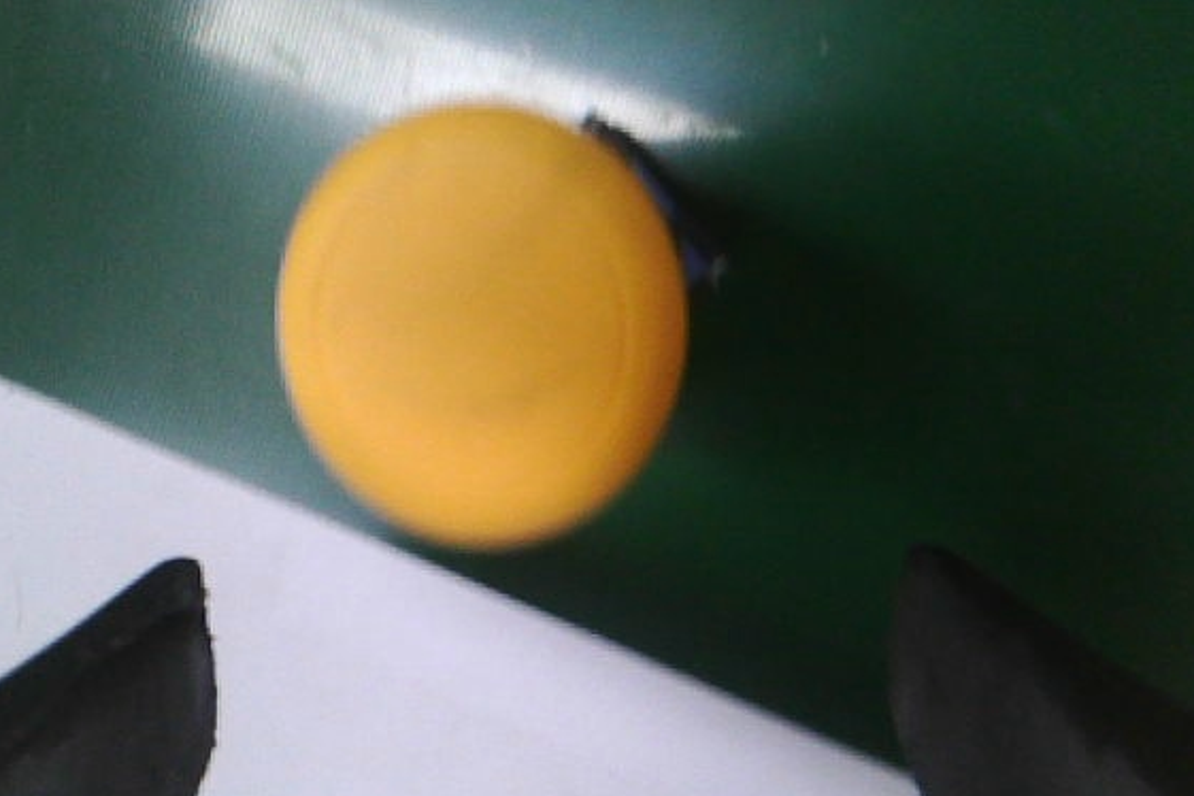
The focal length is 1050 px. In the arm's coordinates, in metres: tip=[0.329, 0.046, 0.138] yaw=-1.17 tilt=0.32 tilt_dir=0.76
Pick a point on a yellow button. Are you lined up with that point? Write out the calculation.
Yellow button: at (484, 288)
Going straight down, the gripper lands at: (612, 520)
Error right in the image ≈ -0.006 m
Error up in the image ≈ 0.039 m
Image right, in the arm's axes = (cos(yaw), sin(yaw)) = (cos(-1.17), sin(-1.17)) = (0.390, -0.921)
Image up, in the arm's axes = (-sin(yaw), cos(yaw)) = (0.921, 0.390)
Move = error right × image right + error up × image up = -0.006 × (0.390, -0.921) + 0.039 × (0.921, 0.390) = (0.034, 0.021) m
Goal = tip + move = (0.329, 0.046) + (0.034, 0.021) = (0.363, 0.067) m
Length of the move = √(0.034² + 0.021²) = 0.040 m
Lined up (within 0.02 m)? 0.040 ≥ 0.02, so no
